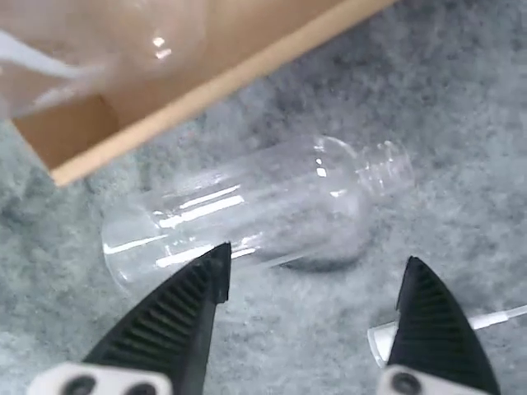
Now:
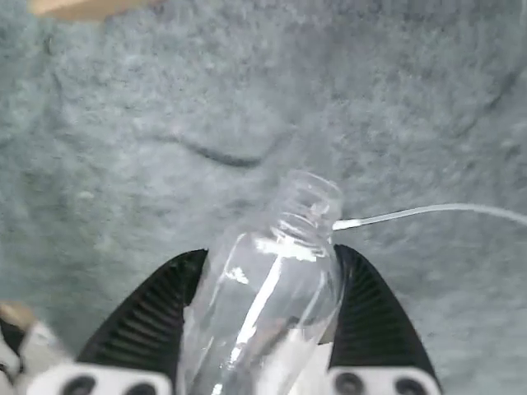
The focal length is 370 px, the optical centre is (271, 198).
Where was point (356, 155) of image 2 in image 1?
[485, 230]
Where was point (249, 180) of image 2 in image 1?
[349, 285]
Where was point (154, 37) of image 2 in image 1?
[206, 150]
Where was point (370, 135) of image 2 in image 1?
[500, 202]
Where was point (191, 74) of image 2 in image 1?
[256, 180]
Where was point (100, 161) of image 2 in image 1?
hidden
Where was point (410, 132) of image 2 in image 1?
out of view
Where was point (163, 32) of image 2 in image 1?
[215, 142]
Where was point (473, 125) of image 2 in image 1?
out of view
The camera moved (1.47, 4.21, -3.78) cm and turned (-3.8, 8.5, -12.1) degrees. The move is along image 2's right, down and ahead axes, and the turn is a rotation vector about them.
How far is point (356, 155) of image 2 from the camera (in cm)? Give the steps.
In image 1: (485, 230)
Lens distortion: small
Corrected for the turn = (485, 230) rotated by (3.8, -8.5, 12.1) degrees = (408, 240)
Parallax in y = 240 − 155 = 85 px
Pixels from centre = 240 − 198 = 42 px
Depth = (focal length × move down − pixels from centre × move ahead) ÷ parallax = (370 × 4.21 − 42 × (-3.78)) ÷ 85 = (1557.7 − (-158.76)) ÷ 85 = 1716.46 ÷ 85 = 20.2 cm
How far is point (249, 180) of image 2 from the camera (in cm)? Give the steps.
In image 1: (349, 285)
Lens distortion: small
Corrected for the turn = (349, 285) rotated by (3.8, -8.5, 12.1) degrees = (276, 267)
Parallax in y = 267 − 180 = 87 px
Pixels from centre = 267 − 198 = 69 px
Depth = (focal length × move down − pixels from centre × move ahead) ÷ parallax = (370 × 4.21 − 69 × (-3.78)) ÷ 87 = (1557.7 − (-260.82)) ÷ 87 = 1818.52 ÷ 87 = 20.9 cm
